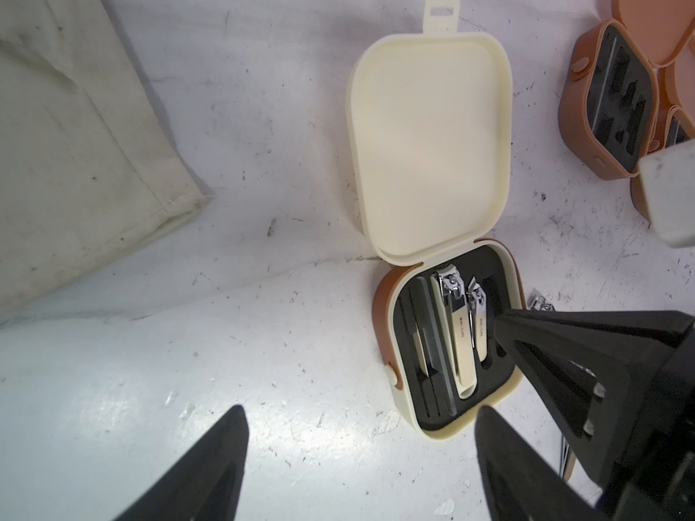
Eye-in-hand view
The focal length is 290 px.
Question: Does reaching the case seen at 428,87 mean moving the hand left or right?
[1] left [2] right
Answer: 2

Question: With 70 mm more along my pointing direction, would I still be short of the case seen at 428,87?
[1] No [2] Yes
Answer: 2

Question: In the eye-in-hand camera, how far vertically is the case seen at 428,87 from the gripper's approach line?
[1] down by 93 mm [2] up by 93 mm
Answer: 2

